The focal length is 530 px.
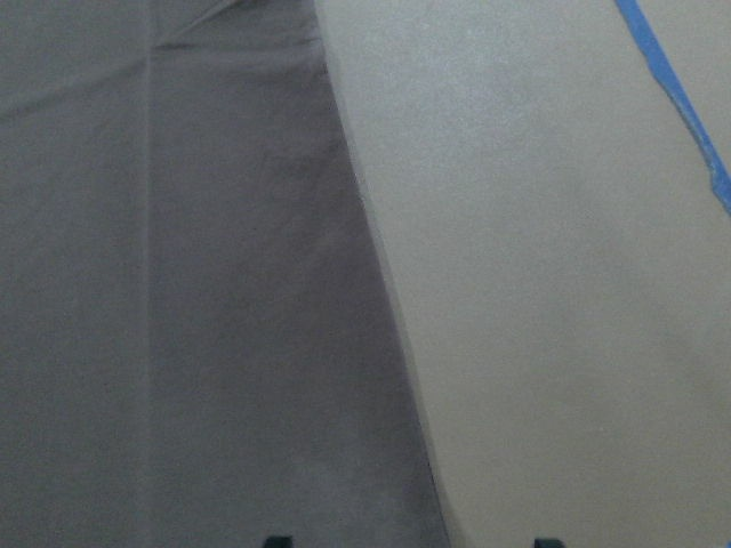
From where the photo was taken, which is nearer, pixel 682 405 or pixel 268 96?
pixel 682 405

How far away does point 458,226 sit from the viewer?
0.260 meters

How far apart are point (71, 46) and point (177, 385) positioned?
24.5 cm

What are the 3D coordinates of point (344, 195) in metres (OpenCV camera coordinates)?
(-0.012, -0.040, 0.277)

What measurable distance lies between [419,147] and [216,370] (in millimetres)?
154

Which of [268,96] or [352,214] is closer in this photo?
[352,214]

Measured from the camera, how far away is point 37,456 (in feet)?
0.894

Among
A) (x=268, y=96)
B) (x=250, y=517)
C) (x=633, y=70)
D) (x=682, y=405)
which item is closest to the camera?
(x=682, y=405)

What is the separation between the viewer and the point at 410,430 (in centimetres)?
23.8

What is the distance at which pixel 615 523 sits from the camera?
0.212m

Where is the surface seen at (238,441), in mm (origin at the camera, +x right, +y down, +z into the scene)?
(-62, 81, 253)

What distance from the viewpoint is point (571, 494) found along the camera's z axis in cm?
21.8

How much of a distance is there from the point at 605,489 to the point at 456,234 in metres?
0.128

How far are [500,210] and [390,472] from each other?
0.437 ft

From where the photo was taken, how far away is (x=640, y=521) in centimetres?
21.0

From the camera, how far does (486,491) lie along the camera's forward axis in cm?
22.5

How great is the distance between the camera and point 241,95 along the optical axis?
30.8cm

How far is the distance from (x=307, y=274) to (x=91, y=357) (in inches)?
4.93

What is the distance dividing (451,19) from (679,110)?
0.127 meters

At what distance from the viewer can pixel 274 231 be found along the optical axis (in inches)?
10.97

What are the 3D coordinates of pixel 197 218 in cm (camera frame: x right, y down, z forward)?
(-9.3, -3.0, 29.1)

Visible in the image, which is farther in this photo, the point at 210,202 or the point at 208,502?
the point at 210,202

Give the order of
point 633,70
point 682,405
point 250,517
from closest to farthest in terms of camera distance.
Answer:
1. point 682,405
2. point 250,517
3. point 633,70
